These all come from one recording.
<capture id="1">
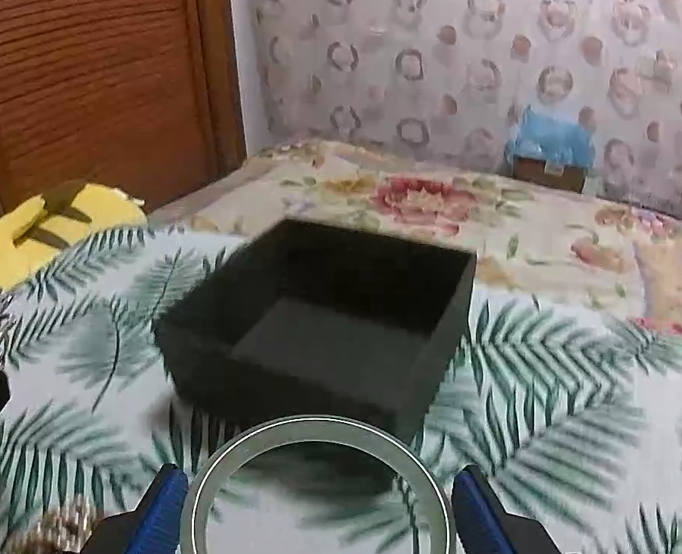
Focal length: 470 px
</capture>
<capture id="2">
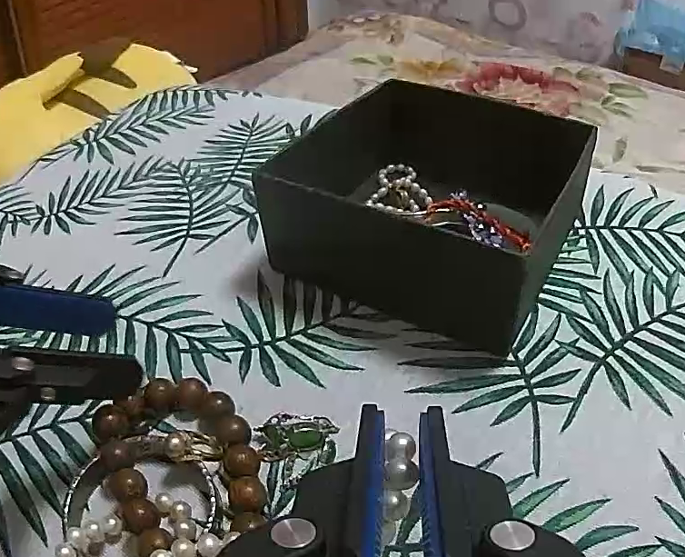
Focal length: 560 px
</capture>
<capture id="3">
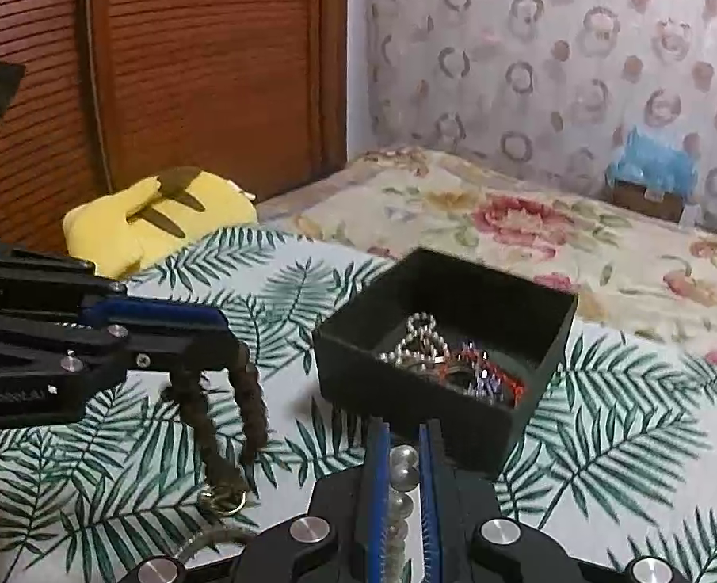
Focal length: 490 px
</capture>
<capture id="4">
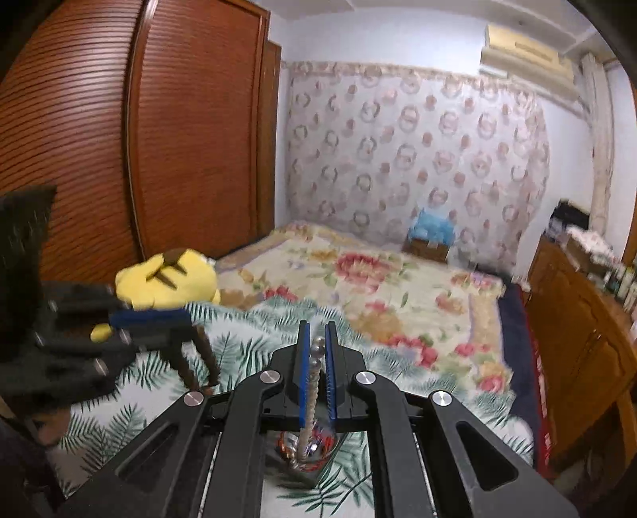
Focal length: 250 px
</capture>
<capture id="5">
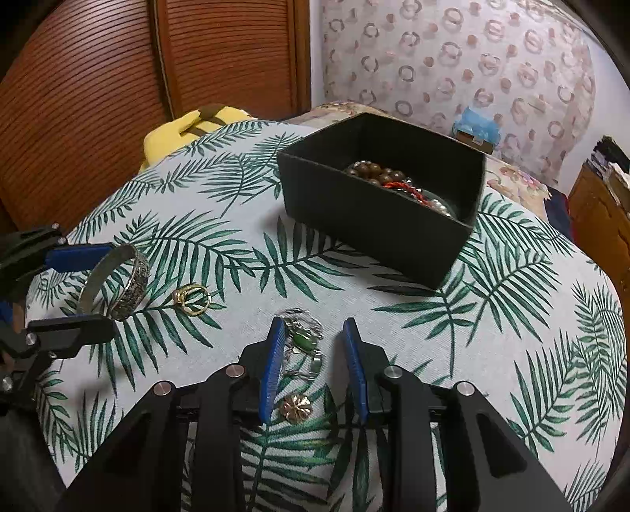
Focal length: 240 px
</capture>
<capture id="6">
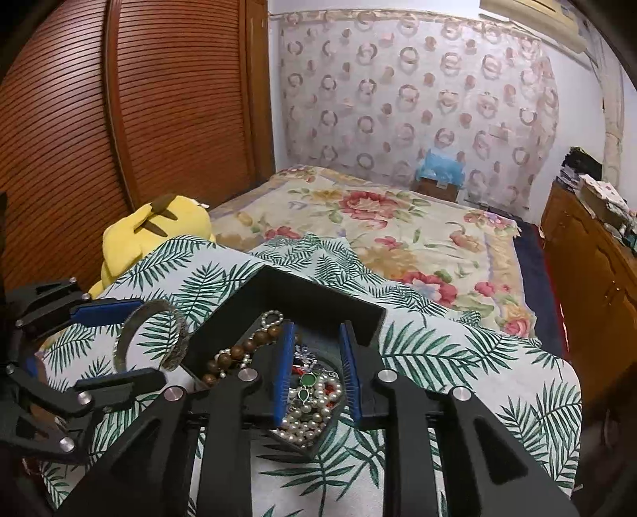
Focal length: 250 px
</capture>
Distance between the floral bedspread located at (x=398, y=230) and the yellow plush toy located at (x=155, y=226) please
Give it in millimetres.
856 millimeters
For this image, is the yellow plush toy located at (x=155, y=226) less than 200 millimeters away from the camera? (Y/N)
N
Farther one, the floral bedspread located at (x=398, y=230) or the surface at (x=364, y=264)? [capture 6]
the floral bedspread located at (x=398, y=230)
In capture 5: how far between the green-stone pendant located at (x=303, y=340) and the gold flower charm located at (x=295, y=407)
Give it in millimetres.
37 millimeters
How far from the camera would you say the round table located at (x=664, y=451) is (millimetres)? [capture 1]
195 millimeters
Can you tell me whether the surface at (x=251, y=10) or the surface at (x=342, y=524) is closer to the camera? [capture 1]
the surface at (x=342, y=524)
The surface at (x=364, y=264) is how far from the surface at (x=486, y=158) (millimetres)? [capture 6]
1549 millimeters
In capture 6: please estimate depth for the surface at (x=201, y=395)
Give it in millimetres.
69 millimeters
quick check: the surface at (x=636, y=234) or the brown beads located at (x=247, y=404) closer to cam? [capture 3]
the brown beads located at (x=247, y=404)
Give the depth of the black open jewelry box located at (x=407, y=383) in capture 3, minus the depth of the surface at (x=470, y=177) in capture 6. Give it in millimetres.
-1293 millimeters
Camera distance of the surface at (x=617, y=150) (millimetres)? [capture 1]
1717 millimeters
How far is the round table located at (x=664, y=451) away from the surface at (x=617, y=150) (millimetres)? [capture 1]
1945 millimeters
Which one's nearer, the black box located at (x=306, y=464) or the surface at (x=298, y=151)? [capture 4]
the black box located at (x=306, y=464)
